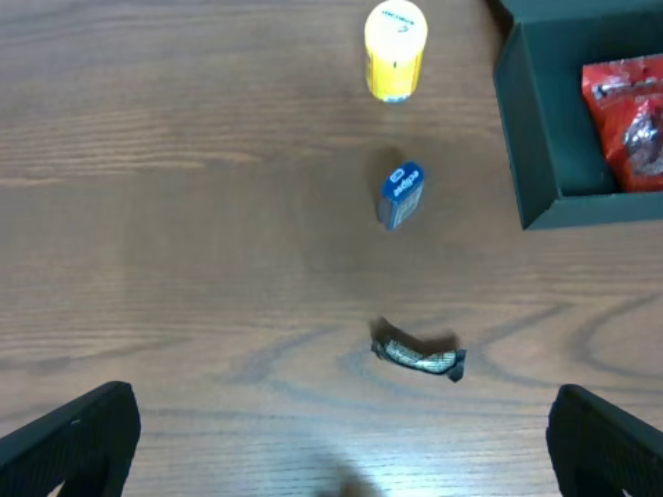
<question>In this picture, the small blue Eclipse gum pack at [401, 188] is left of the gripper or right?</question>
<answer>right</answer>
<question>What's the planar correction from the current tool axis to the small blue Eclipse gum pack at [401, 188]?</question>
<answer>right: 5.2 cm / down: 4.7 cm</answer>
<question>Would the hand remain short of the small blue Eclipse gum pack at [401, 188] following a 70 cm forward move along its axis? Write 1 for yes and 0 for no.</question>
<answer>0</answer>
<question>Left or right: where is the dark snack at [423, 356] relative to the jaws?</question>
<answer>right</answer>
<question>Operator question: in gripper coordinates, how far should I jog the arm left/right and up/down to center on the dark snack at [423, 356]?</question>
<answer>right: 7.2 cm / down: 17.8 cm</answer>
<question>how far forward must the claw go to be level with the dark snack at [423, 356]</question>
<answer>23.1 cm</answer>
